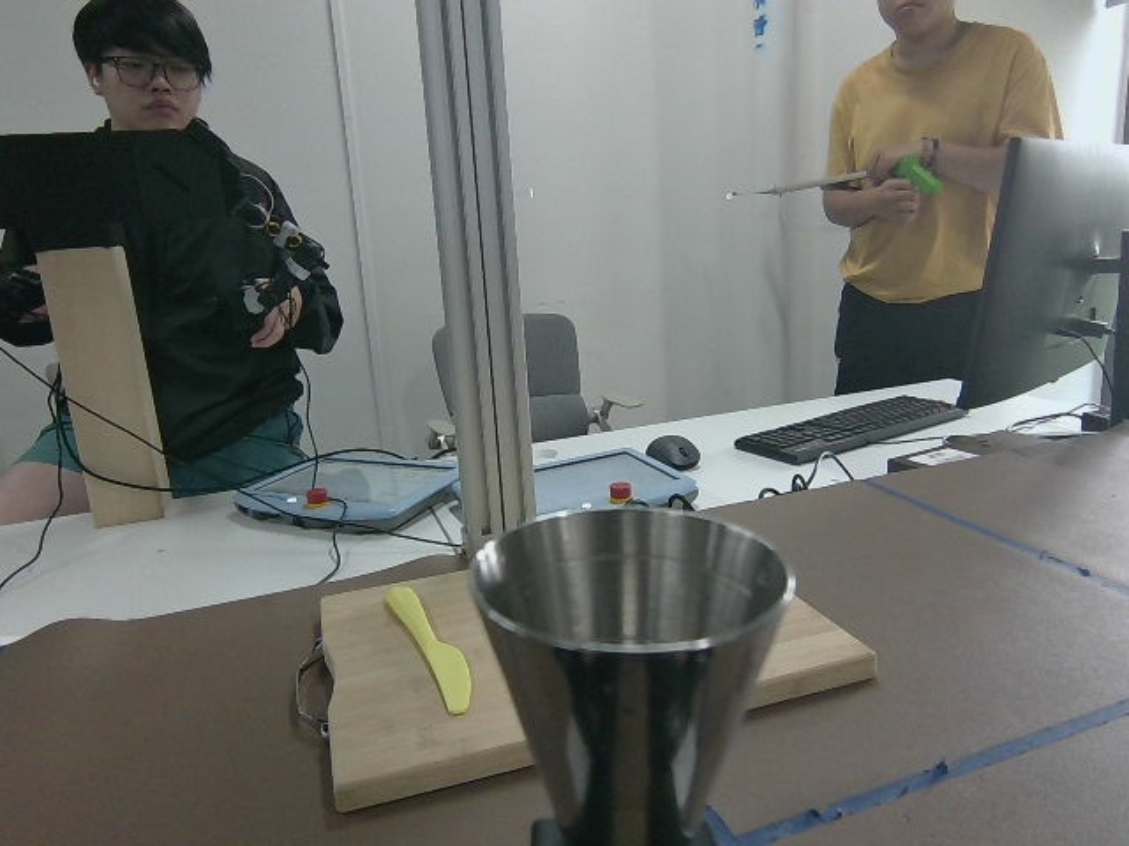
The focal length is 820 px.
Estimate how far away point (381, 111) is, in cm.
240.9
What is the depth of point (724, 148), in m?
2.848
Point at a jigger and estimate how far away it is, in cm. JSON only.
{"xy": [648, 718], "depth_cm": 17.3}
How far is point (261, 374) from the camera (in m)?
1.544
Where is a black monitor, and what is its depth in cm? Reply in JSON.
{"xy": [1055, 254], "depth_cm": 102.3}
